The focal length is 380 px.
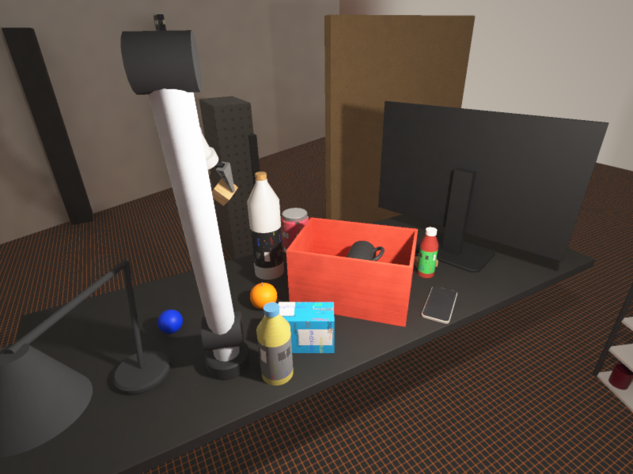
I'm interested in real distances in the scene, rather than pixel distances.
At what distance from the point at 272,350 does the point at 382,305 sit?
31.1 cm

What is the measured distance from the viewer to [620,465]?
1340mm

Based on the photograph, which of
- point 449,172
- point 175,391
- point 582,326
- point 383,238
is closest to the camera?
point 175,391

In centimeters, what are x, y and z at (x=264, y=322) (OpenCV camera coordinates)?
(-9.9, 16.4, 72.6)

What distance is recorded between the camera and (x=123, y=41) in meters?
0.427

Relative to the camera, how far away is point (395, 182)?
1.290m

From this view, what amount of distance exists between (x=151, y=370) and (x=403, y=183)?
91.7cm

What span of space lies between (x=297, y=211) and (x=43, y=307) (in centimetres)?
188.8

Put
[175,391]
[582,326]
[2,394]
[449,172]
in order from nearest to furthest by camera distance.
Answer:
[2,394] < [175,391] < [449,172] < [582,326]

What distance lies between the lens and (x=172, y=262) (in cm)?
262.6

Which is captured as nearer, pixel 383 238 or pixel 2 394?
pixel 2 394

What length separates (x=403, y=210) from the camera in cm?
130.9

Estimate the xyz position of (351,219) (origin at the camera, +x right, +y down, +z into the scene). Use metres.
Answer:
(0.205, -0.104, 2.207)

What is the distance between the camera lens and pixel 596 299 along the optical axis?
2.172m

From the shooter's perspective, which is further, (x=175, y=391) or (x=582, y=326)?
(x=582, y=326)

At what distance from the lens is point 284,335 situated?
2.389 ft

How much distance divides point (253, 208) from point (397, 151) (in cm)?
52.8

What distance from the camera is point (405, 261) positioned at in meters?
1.062

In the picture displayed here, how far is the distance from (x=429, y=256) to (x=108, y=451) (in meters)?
0.858

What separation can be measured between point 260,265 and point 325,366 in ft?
1.270

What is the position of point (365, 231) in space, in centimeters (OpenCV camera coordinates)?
(13.8, -1.4, 105.6)

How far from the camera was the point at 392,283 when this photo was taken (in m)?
0.879

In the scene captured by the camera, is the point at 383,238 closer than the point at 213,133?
Yes
